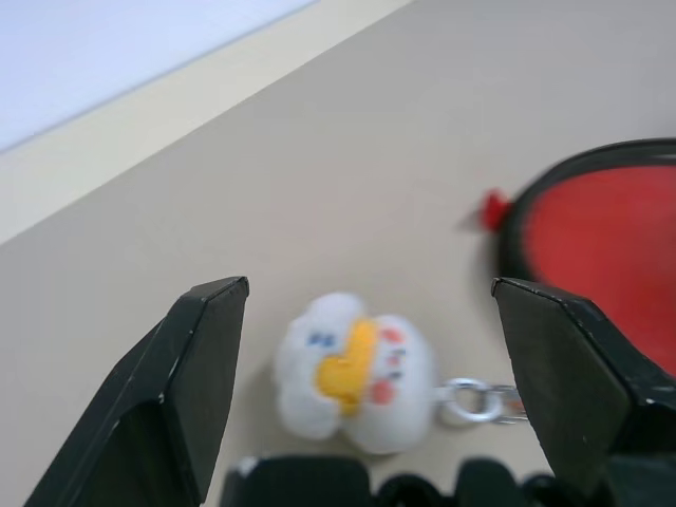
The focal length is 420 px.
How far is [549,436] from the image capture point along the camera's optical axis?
0.079 metres

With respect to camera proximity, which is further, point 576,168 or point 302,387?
point 576,168

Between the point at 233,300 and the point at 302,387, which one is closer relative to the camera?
the point at 233,300

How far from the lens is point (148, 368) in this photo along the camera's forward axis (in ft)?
0.211

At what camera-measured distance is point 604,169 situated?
26.6cm

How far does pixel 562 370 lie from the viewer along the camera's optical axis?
2.96 inches

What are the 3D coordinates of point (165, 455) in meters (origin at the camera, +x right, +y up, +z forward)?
(-0.027, -0.031, 0.064)

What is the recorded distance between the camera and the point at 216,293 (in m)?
0.085

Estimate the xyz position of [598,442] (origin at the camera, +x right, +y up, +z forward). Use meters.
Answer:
(0.041, -0.030, 0.067)

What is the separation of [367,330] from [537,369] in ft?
0.329

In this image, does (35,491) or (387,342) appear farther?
(387,342)

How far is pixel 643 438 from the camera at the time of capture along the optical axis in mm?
61

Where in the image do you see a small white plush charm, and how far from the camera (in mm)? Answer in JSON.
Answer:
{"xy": [355, 376], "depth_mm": 168}

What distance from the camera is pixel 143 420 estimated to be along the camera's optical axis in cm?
6.0

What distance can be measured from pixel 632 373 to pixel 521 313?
31 millimetres

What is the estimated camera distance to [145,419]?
60mm

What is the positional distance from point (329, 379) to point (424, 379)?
0.134ft
